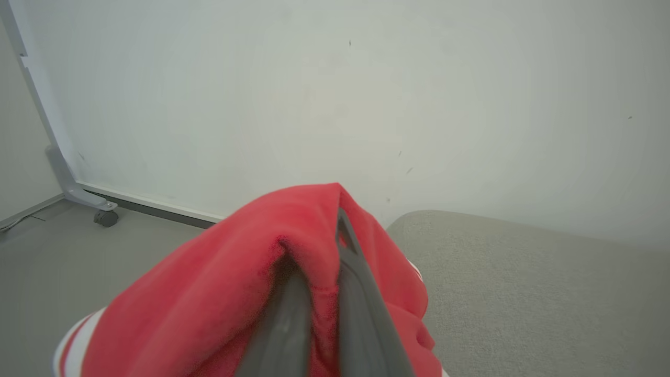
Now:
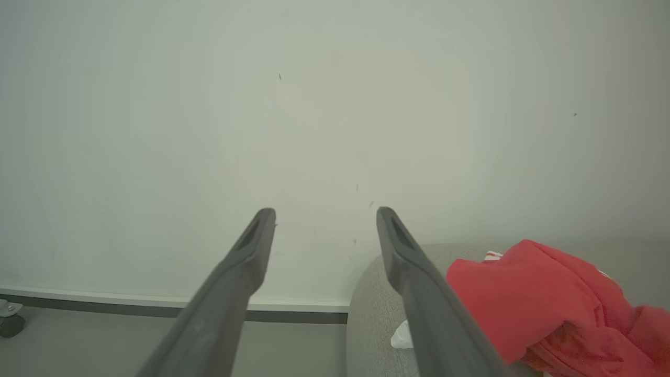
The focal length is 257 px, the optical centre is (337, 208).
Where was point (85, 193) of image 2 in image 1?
[174, 121]
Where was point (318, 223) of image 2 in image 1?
[359, 178]
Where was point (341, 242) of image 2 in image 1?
[375, 199]
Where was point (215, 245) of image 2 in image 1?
[271, 182]
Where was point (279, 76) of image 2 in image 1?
[350, 41]
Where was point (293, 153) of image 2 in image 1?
[349, 112]
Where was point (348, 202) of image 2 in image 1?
[388, 165]
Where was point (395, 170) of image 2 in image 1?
[438, 142]
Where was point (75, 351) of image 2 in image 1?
[152, 245]
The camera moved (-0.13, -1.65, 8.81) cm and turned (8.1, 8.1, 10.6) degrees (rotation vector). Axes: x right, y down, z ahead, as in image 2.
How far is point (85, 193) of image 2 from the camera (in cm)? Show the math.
Same point in image 1: (174, 121)
Lens distortion: too large to triangulate
Depth ~ 54.7 cm
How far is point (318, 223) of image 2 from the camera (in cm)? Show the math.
Same point in image 1: (359, 178)
Lens distortion: small
Corrected for the turn = (359, 178) rotated by (-8.1, -8.1, -10.6) degrees = (320, 214)
Disparity in y = 214 - 223 = -9 px, too small to triangulate
Depth ~ 56.3 cm
